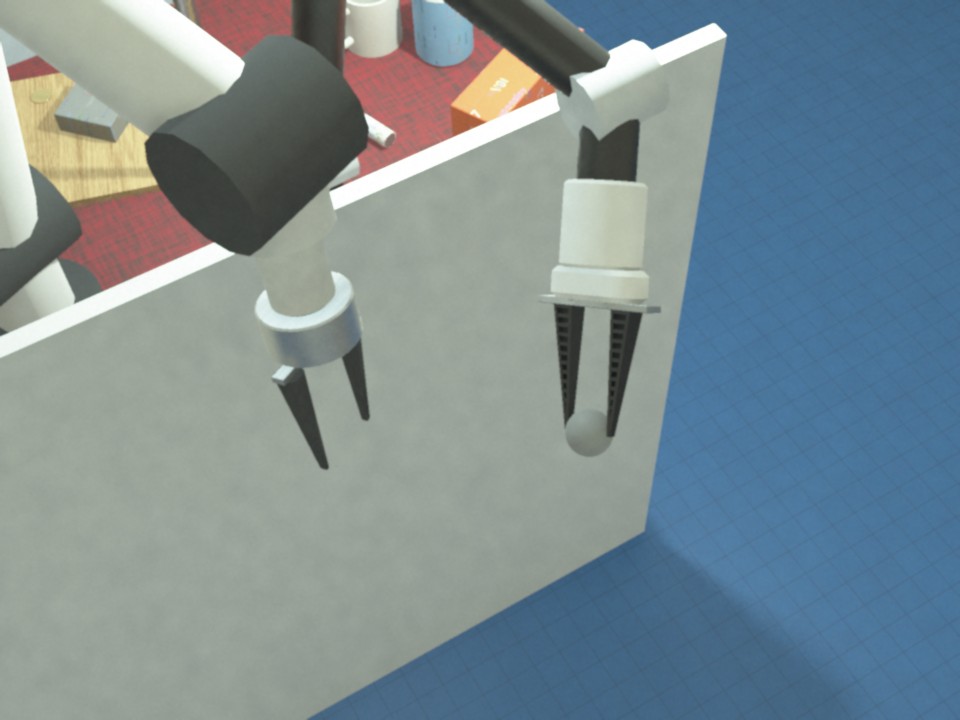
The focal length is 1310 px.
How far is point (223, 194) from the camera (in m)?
0.900
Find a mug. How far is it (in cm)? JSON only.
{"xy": [373, 27], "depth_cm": 164.4}
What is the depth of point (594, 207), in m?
1.033
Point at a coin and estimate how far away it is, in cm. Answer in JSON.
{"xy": [41, 96], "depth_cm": 164.1}
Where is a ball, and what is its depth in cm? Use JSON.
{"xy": [588, 433], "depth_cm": 106.4}
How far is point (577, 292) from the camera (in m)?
1.061
